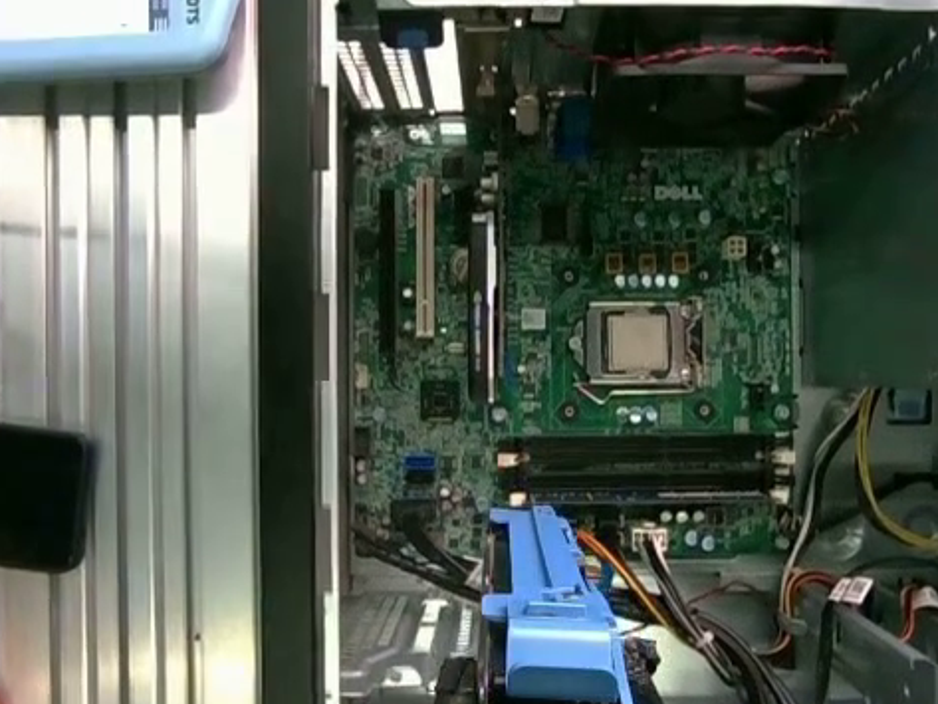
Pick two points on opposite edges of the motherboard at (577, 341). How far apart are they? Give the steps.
Actual size: about 24.2 cm
Edges: (354, 336), (792, 347)
Apparent size = sqrt((792 - 354)^2 + (347 - 336)^2) = 438 px
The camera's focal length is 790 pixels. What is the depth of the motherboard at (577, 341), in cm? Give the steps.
Distance from the camera = focal length * actual size / apparent size = 790 * 24.2 / 438 = 43.6 cm
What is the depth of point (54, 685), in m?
0.452
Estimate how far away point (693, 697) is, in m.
0.453
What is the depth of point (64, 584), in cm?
45.1
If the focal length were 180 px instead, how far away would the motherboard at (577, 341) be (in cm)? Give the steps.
Distance from the camera = focal length * actual size / apparent size = 180 * 24.2 / 438 = 9.9 cm
